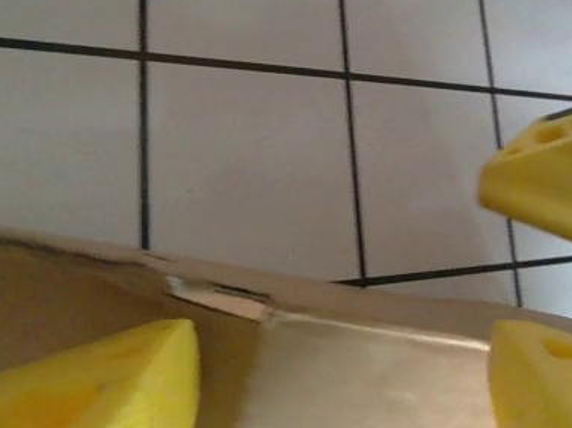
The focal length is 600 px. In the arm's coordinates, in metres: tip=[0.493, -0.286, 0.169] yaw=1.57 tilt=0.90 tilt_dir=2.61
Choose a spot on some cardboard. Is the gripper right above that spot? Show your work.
Cardboard: pixel (337, 383)
Where the gripper would land: (322, 344)
Gap right in the picture ≈ 0.005 m
Gap up in the picture ≈ -0.006 m
Picture right, in the arm's axes = (cos(yaw), sin(yaw)) = (cos(1.57), sin(1.57)) = (0.001, 1.000)
Picture up, in the arm's axes = (-sin(yaw), cos(yaw)) = (-1.000, 0.001)
Move = gap right × picture right + gap up × picture up = 0.005 × (0.001, 1.000) + (-0.006) × (-1.000, 0.001) = (0.006, 0.005) m
Target = tip + move = (0.493, -0.286) + (0.006, 0.005) = (0.499, -0.281) m
Length of the move = √(0.006² + 0.005²) = 0.008 m
Lined up (within 0.02 m)? 0.008 < 0.02, so yes
